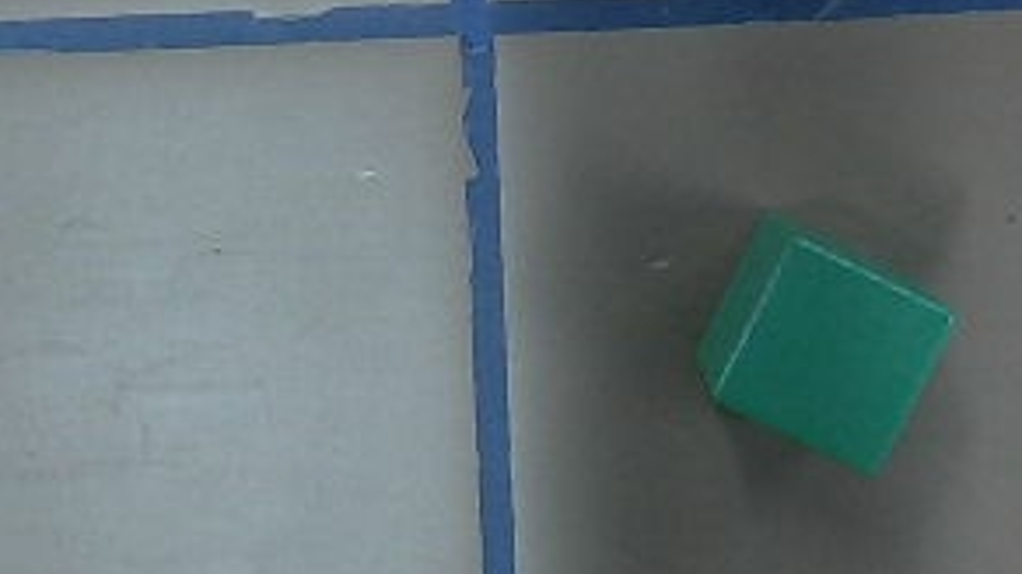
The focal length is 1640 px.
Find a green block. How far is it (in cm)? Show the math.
Pixel: (824, 351)
Opposite edges: (781, 429), (864, 263)
Span in pixels = √((864 − 781)² + (429 − 263)²) = 186 px
Real span ≈ 5.2 cm
Depth = focal length × real span / span in pixels = 1640 × 5.2 / 186 = 45.8 cm
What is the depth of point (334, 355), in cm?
49.4
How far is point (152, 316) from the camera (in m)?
0.492
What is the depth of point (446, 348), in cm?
49.3
